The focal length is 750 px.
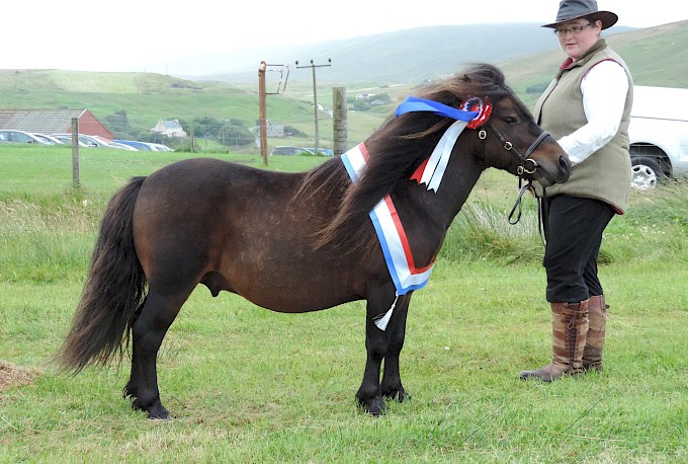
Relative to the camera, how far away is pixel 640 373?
534 centimetres

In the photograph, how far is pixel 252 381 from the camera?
5242 mm

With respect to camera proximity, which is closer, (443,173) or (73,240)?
(443,173)

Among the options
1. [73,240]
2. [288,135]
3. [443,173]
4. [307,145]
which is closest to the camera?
[443,173]

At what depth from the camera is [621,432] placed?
13.1 feet

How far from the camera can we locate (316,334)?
21.8ft

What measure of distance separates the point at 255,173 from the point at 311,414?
1.49m

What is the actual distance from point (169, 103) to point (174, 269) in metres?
58.5

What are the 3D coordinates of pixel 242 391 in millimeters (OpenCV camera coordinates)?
(-672, 1053, 4988)

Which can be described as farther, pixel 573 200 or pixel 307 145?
pixel 307 145

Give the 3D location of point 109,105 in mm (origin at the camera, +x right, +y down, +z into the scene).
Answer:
(-18136, -9753, 58438)

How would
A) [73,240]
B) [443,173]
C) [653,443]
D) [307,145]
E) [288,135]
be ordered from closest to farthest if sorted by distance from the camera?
[653,443], [443,173], [73,240], [307,145], [288,135]

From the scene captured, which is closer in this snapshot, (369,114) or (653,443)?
(653,443)

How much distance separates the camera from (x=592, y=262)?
5.56 metres

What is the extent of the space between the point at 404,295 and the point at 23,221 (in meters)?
6.86

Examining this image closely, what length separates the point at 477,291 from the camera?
316 inches

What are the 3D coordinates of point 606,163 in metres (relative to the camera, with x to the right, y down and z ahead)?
(1.76, -0.46, 5.07)

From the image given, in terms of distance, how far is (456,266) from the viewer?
927 cm

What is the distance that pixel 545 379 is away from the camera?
5.32 meters

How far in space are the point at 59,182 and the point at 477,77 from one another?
9.91 m

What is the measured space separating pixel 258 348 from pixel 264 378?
90 centimetres

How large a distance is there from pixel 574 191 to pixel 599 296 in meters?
0.95

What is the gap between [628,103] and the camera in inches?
201
